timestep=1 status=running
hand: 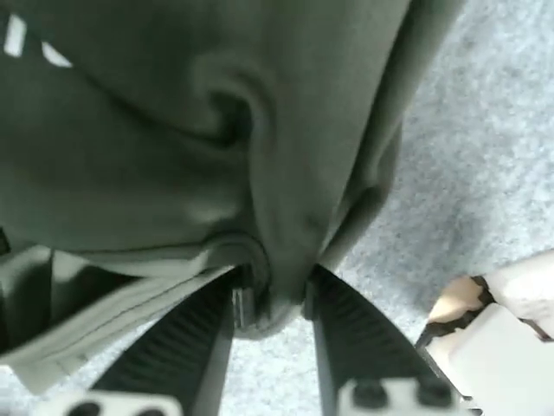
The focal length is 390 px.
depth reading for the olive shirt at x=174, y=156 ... 0.121 meters.
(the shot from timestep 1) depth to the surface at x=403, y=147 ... 0.156 meters.
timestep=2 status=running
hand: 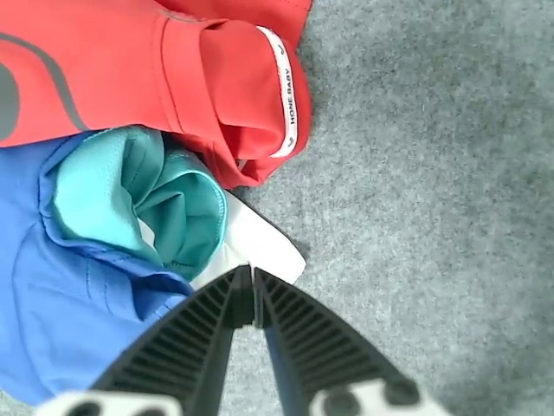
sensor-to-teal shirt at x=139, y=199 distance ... 0.191 meters.
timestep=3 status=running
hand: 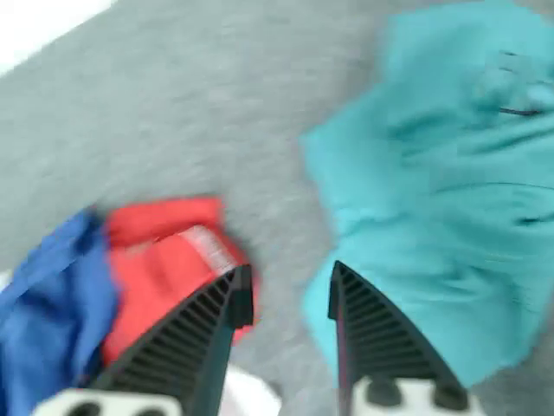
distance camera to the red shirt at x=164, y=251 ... 0.295 meters.
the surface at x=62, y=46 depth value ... 0.397 meters.
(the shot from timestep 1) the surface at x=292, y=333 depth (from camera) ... 0.194 meters.
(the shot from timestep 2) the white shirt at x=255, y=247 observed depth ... 0.255 meters.
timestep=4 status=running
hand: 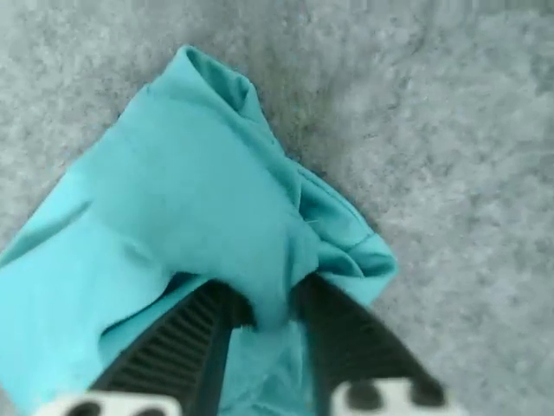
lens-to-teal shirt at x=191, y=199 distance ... 0.120 meters.
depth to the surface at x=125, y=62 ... 0.160 meters.
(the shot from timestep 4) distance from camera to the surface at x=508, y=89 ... 0.153 meters.
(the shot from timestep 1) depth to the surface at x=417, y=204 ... 0.173 meters.
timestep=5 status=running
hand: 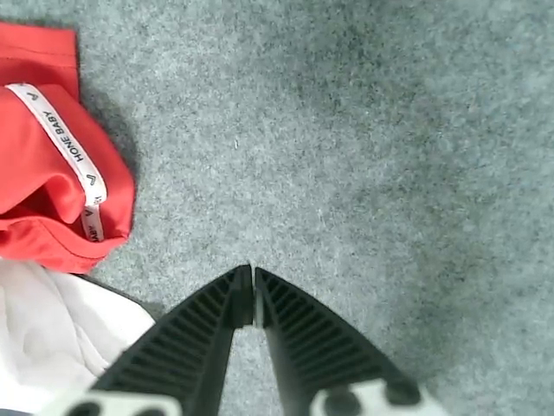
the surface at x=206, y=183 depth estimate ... 0.218 meters.
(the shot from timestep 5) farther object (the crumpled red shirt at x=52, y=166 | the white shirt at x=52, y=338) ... The white shirt.
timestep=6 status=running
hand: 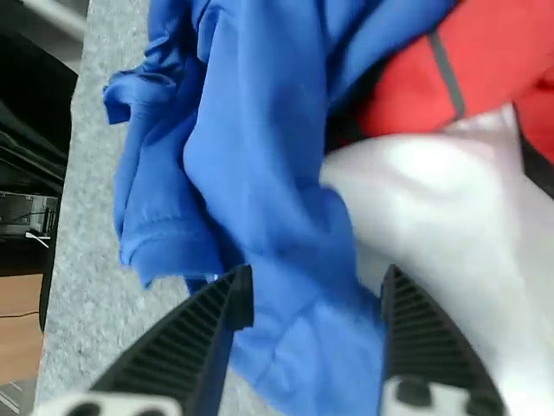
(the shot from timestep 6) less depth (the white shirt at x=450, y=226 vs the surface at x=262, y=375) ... The white shirt at x=450, y=226.
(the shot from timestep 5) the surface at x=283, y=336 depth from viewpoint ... 0.097 meters.
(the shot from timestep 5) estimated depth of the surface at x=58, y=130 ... 0.173 meters.
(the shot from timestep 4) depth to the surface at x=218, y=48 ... 0.158 meters.
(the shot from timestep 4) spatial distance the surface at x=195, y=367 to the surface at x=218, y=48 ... 0.123 meters.
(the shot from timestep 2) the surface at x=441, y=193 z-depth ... 0.236 meters.
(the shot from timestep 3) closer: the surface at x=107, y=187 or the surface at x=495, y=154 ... The surface at x=495, y=154.
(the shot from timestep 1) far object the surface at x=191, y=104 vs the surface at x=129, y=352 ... The surface at x=191, y=104.
